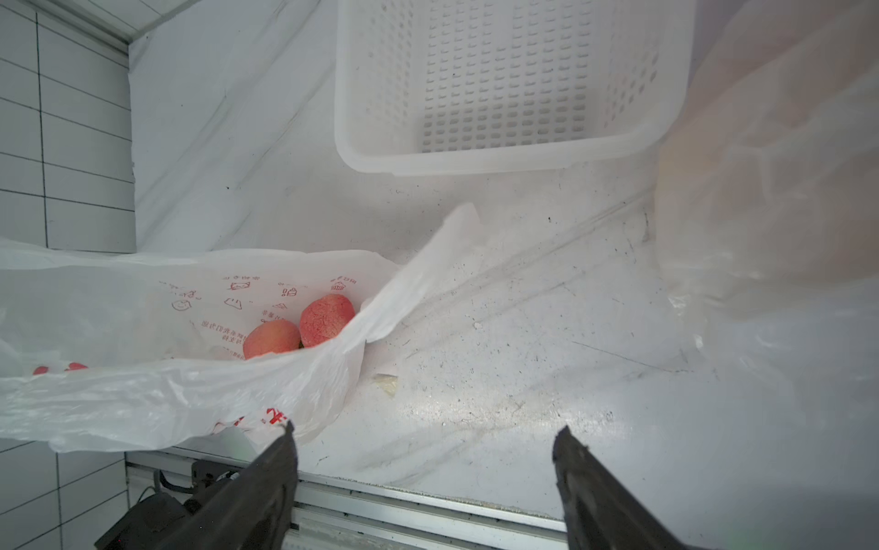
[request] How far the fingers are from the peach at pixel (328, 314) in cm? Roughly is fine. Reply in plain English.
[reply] My estimate: 25 cm.
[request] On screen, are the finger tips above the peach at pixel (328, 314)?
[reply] No.
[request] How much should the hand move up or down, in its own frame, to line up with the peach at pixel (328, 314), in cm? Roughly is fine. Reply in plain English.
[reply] It's 9 cm down in the gripper's frame.
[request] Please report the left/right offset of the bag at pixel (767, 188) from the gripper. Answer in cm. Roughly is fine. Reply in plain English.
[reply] 18 cm right, more or less.
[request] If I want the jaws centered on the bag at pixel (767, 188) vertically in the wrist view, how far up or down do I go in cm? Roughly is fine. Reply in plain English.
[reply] About 5 cm up.
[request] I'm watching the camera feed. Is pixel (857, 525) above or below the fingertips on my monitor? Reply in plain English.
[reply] In the photo, pixel (857, 525) is below the fingertips.
